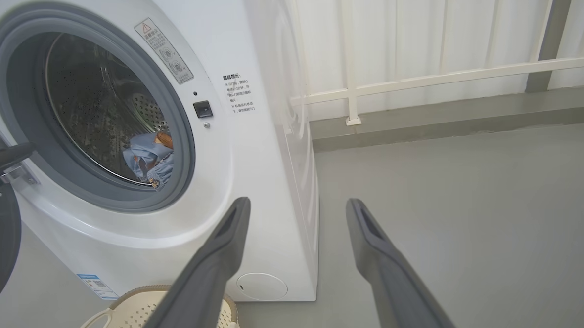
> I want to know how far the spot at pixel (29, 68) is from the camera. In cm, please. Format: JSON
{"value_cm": 38.3}
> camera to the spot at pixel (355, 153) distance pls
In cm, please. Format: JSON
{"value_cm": 111.1}
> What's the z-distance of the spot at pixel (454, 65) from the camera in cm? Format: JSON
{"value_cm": 109.3}
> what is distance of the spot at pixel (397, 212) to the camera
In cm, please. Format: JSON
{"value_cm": 72.5}
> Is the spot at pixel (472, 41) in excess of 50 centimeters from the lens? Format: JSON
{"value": true}
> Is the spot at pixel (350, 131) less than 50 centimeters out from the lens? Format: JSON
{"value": false}
